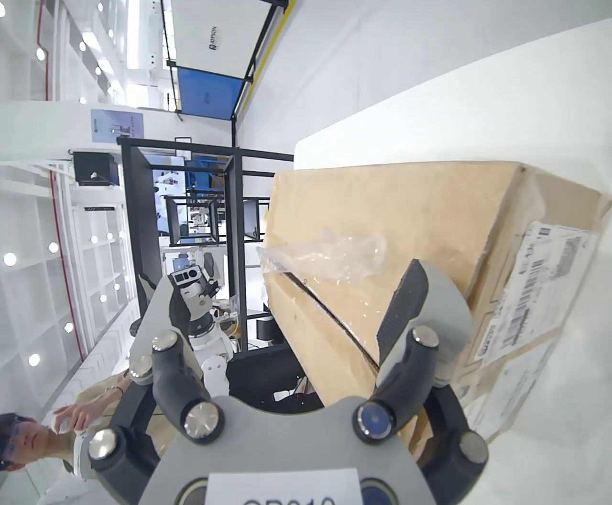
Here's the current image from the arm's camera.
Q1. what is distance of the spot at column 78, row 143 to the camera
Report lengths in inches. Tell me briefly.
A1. Estimated at 89.4 inches.

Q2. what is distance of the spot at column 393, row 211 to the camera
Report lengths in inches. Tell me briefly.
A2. Estimated at 5.5 inches.

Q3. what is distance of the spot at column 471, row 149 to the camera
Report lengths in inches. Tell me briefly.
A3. Estimated at 9.5 inches.

